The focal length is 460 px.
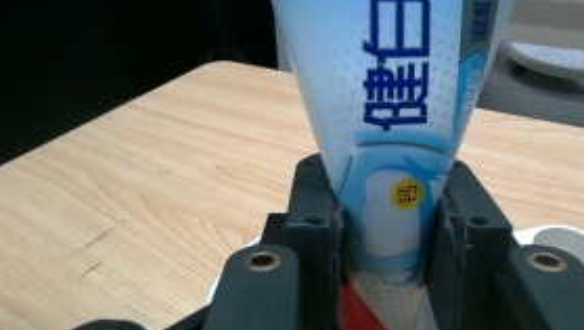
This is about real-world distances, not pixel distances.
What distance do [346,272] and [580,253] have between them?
8.5 cm

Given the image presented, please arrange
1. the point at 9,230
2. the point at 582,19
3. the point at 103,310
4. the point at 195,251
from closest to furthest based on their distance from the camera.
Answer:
1. the point at 103,310
2. the point at 195,251
3. the point at 9,230
4. the point at 582,19

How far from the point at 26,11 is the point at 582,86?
6.234 feet

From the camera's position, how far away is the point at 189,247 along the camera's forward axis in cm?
29.0

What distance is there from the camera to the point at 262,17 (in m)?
1.481

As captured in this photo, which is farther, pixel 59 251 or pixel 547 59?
pixel 547 59

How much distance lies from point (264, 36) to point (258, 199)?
50.35 inches

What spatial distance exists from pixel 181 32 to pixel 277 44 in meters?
0.333

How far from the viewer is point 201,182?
0.347 m

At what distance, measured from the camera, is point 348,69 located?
71mm

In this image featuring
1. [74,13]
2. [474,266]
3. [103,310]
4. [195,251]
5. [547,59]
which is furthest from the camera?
[547,59]

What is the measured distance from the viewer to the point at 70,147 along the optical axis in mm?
412

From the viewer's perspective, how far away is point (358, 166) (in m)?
0.077

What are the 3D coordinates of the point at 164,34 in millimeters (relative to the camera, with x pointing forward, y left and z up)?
(1548, 416, 433)

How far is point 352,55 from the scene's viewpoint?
0.228 feet

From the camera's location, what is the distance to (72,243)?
11.96 inches

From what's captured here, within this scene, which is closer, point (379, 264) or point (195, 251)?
point (379, 264)

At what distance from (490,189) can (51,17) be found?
1318 millimetres

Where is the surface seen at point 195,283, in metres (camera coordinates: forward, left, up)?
(0.265, 0.053, -0.067)

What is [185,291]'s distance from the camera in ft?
0.855

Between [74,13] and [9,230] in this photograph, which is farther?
[74,13]

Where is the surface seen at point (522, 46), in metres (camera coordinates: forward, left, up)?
(1.802, -0.962, 0.495)

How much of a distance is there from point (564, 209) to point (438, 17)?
10.74 inches
